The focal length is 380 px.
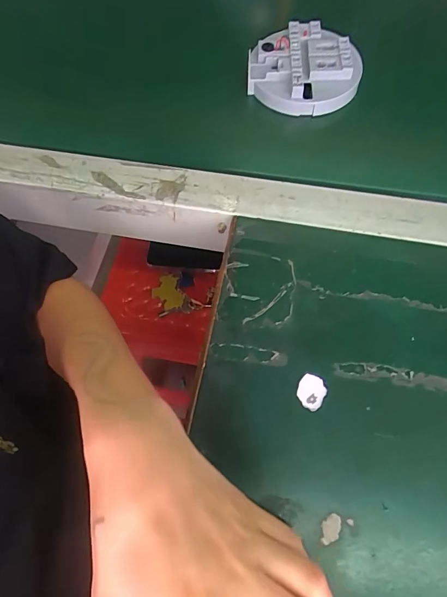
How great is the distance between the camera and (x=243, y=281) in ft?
0.884

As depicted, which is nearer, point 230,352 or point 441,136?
point 230,352

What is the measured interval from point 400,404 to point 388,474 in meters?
0.042

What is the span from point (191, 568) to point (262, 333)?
0.454 feet

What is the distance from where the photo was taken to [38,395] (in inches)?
10.44

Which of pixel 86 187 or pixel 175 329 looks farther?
pixel 175 329

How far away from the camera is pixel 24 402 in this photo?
9.87 inches

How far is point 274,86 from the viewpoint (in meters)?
0.346

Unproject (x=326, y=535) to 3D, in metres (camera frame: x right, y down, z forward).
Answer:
(0.057, 0.132, 0.209)

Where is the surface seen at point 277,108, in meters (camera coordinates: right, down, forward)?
(0.049, -0.173, 0.344)

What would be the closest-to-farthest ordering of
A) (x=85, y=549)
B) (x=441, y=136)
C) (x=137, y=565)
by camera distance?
(x=137, y=565), (x=85, y=549), (x=441, y=136)

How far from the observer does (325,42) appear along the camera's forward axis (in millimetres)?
357

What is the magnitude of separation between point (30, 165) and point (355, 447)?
1.086 ft

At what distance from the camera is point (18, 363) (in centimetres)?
25.1

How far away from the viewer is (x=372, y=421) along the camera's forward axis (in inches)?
9.18

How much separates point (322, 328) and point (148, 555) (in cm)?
16.3

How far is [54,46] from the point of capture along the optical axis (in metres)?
0.585

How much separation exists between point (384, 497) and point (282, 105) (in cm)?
31.8

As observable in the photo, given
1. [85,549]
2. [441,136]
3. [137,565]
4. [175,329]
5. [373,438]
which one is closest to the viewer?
[137,565]

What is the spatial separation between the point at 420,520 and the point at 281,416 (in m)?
0.094

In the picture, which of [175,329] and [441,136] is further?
[441,136]

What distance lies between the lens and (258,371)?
244mm

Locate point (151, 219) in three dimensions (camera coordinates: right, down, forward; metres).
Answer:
(-0.061, -0.067, 0.320)
